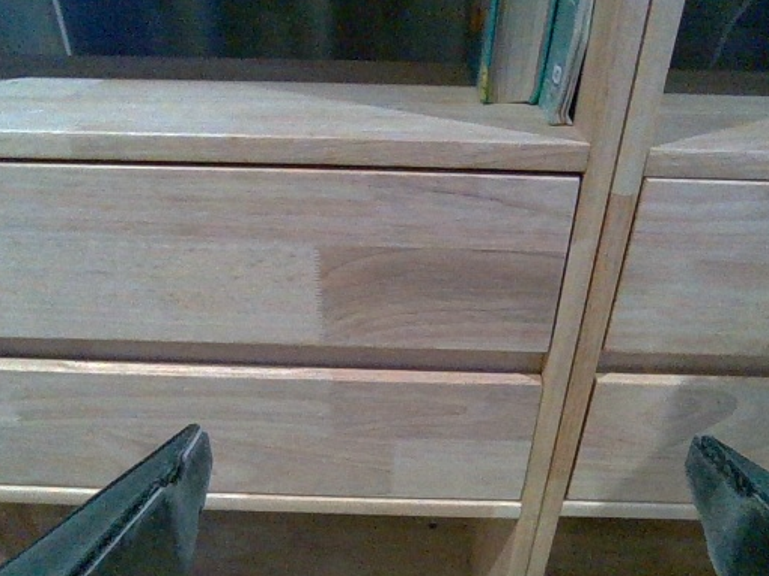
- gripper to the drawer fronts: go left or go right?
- Should be left.
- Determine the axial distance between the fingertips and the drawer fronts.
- That'd be 29.3 cm.
